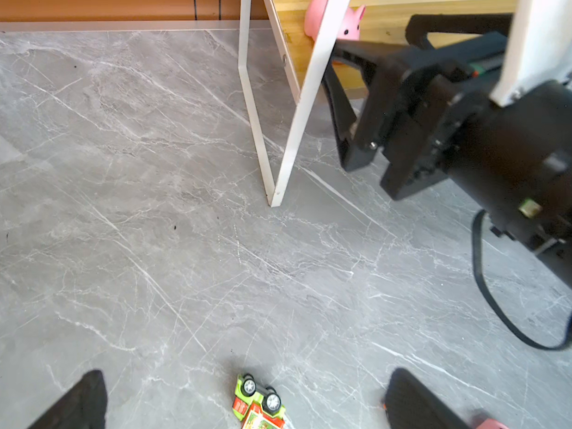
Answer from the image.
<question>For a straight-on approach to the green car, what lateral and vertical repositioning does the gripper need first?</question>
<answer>0.00 m right, then 0.16 m down</answer>
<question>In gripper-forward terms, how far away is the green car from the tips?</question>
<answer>~0.11 m</answer>
